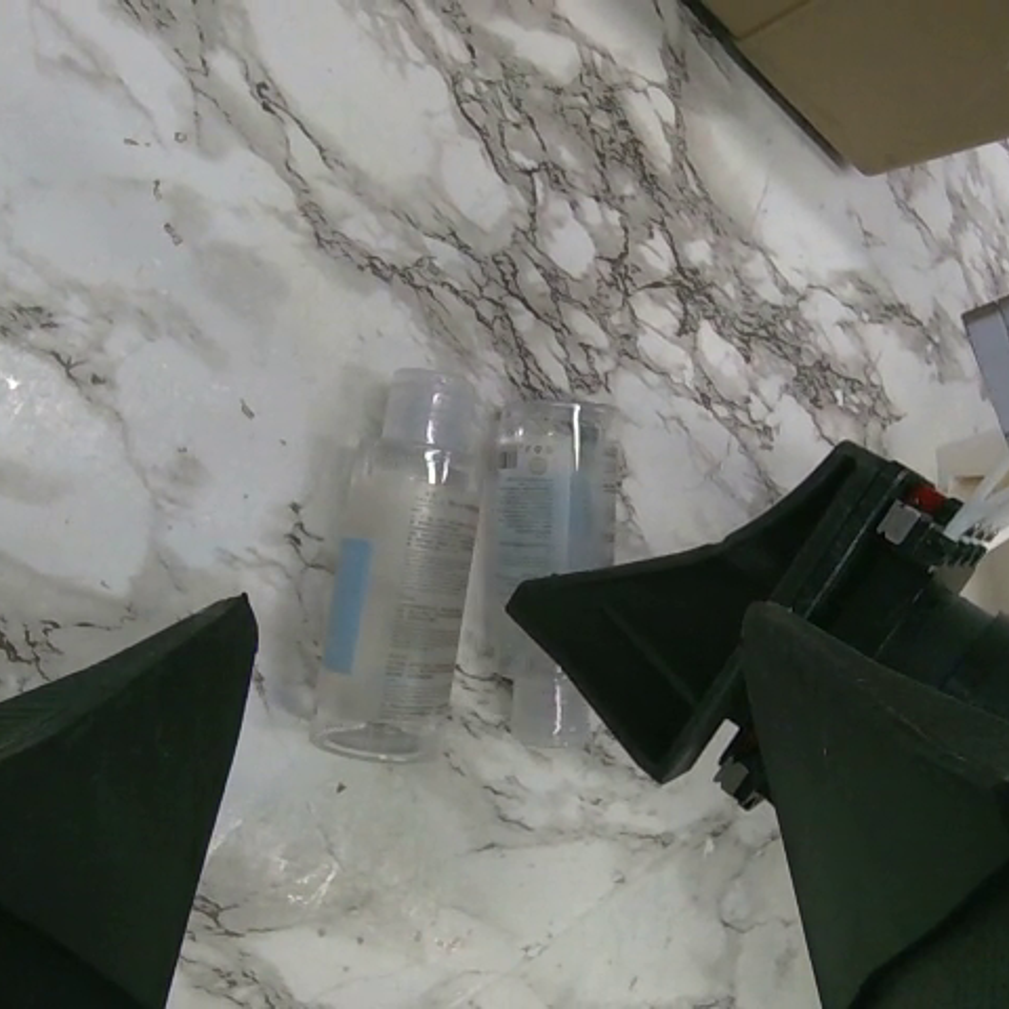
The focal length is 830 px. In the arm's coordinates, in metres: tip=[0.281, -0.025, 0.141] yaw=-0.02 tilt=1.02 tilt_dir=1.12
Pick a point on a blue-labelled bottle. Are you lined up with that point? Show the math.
Blue-labelled bottle: pixel (392, 587)
Where the gripper would land if lowered vertically: (277, 580)
Offset right in the picture: about 0.023 m
Offset up in the picture: about -0.002 m
Picture right, in the arm's axes = (cos(yaw), sin(yaw)) = (cos(-0.02), sin(-0.02)) = (1.000, -0.020)
Picture up, in the arm's axes = (-sin(yaw), cos(yaw)) = (0.020, 1.000)
Move = offset right * picture right + offset up * picture up = 0.023 * (1.000, -0.020) + (-0.002) * (0.020, 1.000) = (0.023, -0.002) m
New position = tip + move = (0.281, -0.025) + (0.023, -0.002) = (0.304, -0.027) m
Length of the move = sqrt(0.023^2 + (-0.002)^2) = 0.023 m
Lined up (within 0.02 m)? 0.023 >= 0.02, so no
